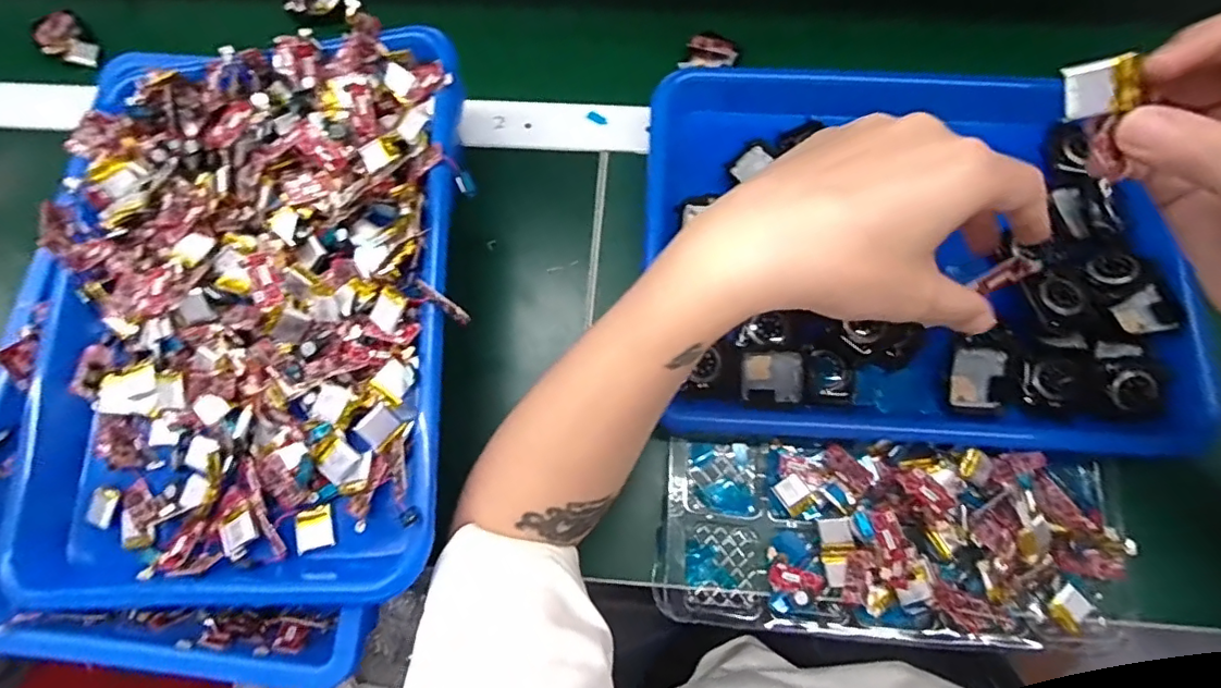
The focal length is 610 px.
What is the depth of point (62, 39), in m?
0.496
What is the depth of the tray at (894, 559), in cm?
35.1
